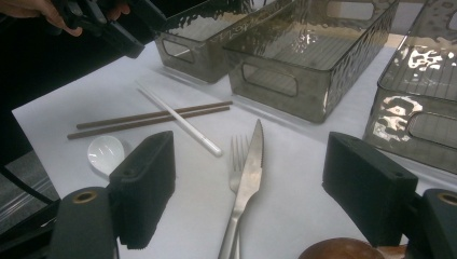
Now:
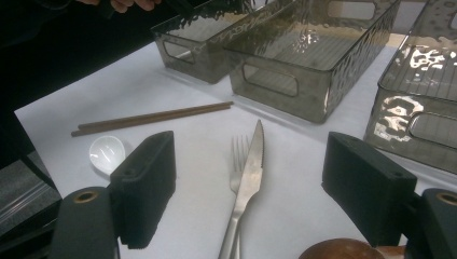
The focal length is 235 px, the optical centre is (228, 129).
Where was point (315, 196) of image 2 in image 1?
[314, 196]
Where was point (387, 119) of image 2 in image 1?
[386, 119]
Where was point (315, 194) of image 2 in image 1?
[314, 194]
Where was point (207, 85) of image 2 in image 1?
[206, 85]
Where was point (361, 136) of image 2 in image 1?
[361, 136]
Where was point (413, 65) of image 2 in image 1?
[411, 65]
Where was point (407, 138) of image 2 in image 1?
[407, 138]
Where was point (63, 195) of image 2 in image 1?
[61, 196]
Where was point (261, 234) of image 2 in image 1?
[261, 234]
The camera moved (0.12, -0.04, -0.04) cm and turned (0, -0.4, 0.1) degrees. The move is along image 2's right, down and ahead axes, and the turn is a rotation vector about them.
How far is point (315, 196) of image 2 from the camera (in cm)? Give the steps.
Same point in image 1: (314, 196)
Lens distortion: small
With the camera's turn undone = (314, 196) rotated by (0, 0.4, -0.1) degrees = (316, 196)
Parallax in x = 316 - 315 = 1 px, too small to triangulate
Depth by eye ≈ 22.6 cm
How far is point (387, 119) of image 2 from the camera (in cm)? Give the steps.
Same point in image 1: (386, 119)
Lens distortion: small
With the camera's turn undone = (386, 119) rotated by (0, 0.4, -0.1) degrees = (388, 119)
Parallax in x = 388 - 387 = 1 px, too small to triangulate
Depth by eye ≈ 22.3 cm
